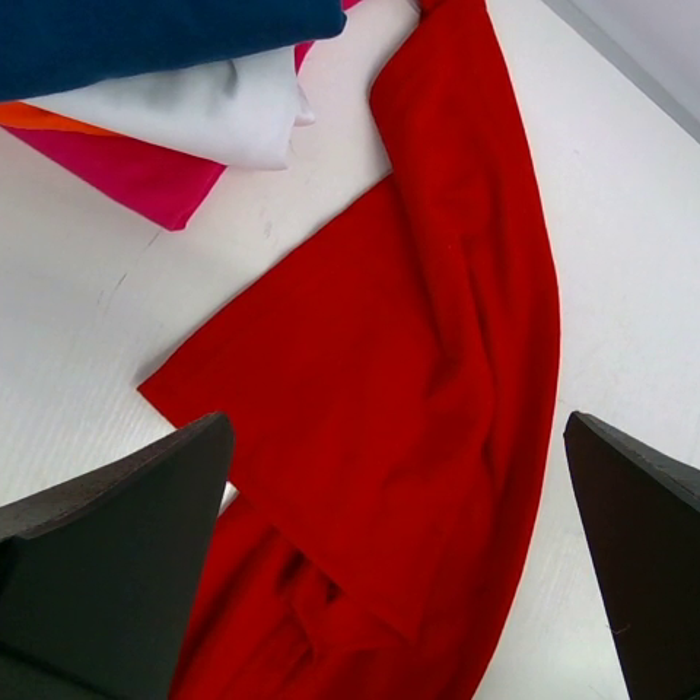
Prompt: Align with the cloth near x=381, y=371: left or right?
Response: Left

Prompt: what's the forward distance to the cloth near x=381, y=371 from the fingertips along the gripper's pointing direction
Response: 139 millimetres

